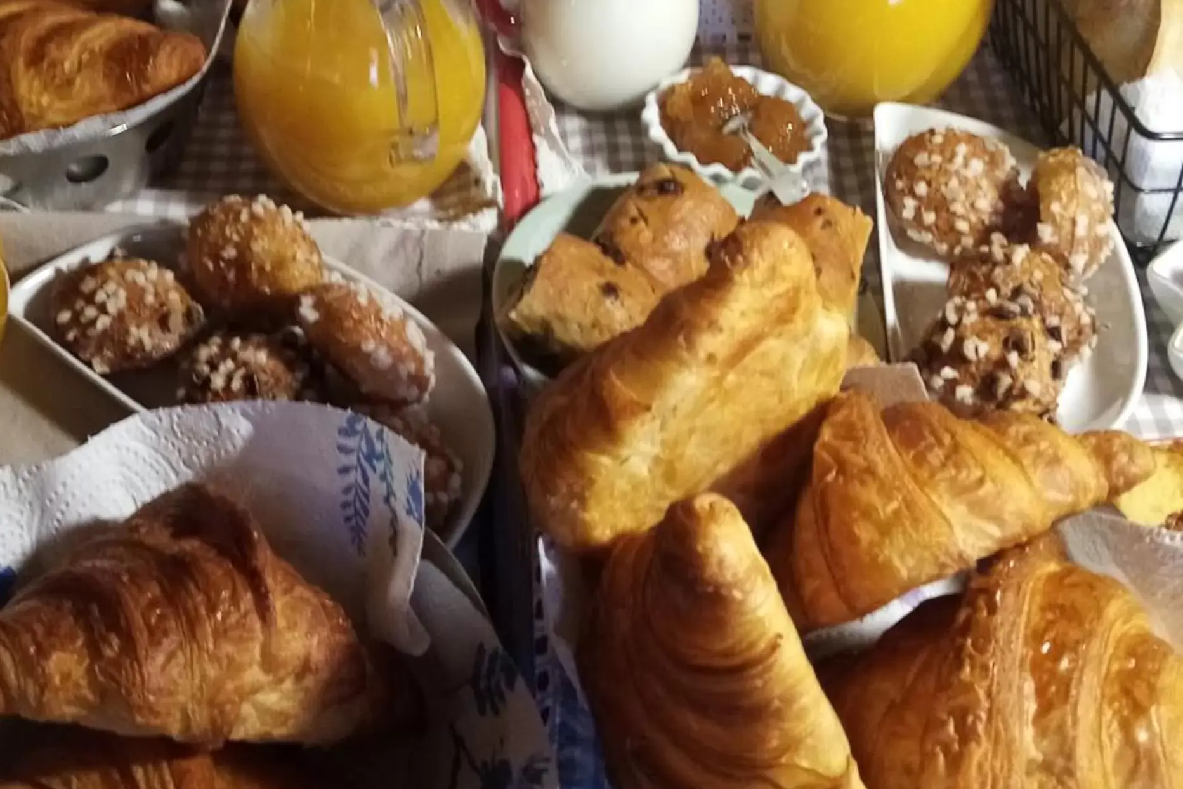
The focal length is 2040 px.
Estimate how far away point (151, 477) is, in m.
0.66
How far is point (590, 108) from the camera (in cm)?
86.5
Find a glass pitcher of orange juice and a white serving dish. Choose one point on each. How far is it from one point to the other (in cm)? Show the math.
Glass pitcher of orange juice: pixel (356, 16), depth ≈ 75.6 cm
White serving dish: pixel (158, 383), depth ≈ 74.5 cm
Gap across the image ≈ 15.3 cm
Depth gap = 75.6 - 74.5 = 1.1 cm
Straight-line distance = √(gap across the image² + depth gap²) = √(15.3² + 1.1²) = 15.3 cm
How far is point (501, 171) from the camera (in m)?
0.83
